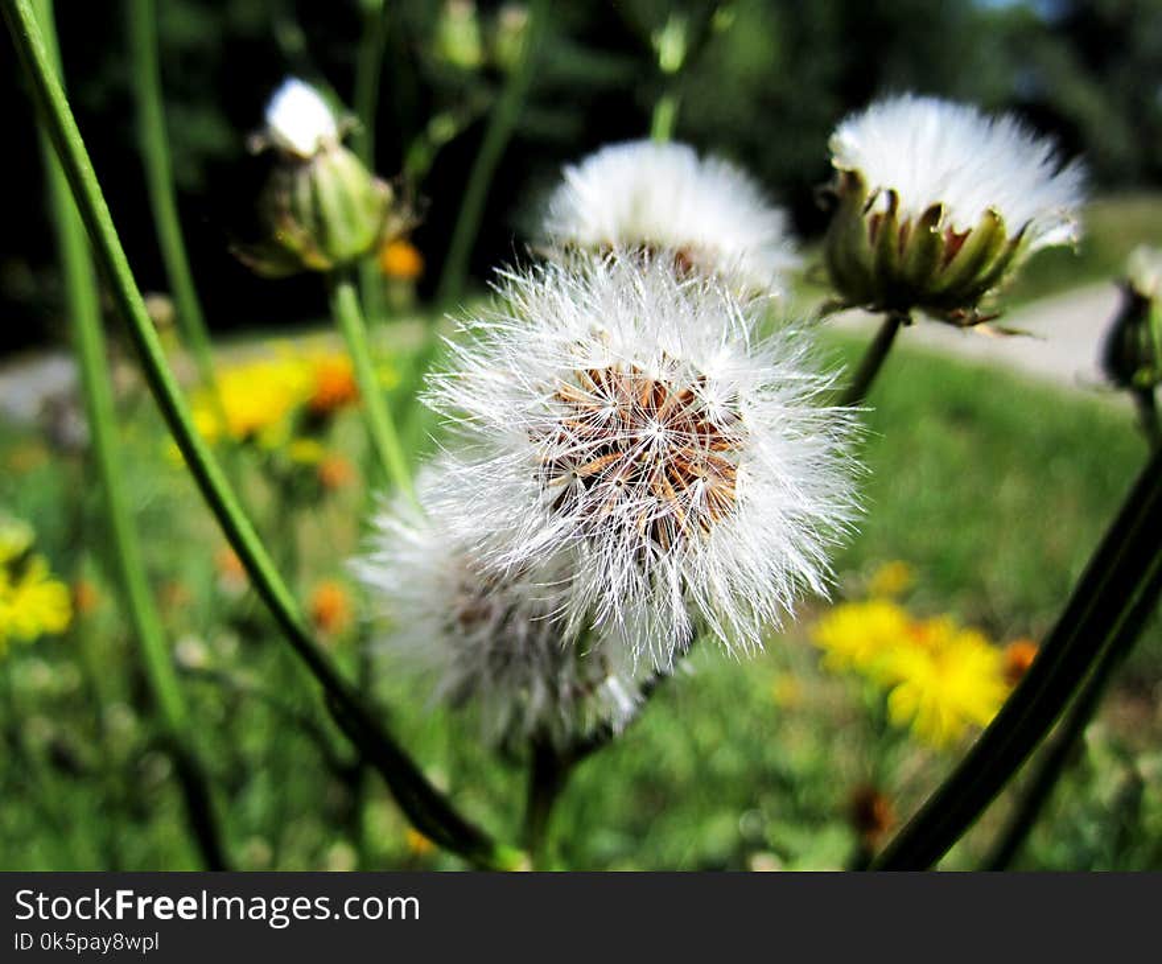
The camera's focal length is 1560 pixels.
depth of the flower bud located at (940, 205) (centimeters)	10.9
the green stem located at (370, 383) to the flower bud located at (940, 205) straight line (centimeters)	4.8
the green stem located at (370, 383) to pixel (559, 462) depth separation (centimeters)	2.4
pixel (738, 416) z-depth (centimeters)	10.7
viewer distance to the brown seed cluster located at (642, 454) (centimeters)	10.5
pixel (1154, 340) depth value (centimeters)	13.8
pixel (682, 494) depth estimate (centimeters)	10.4
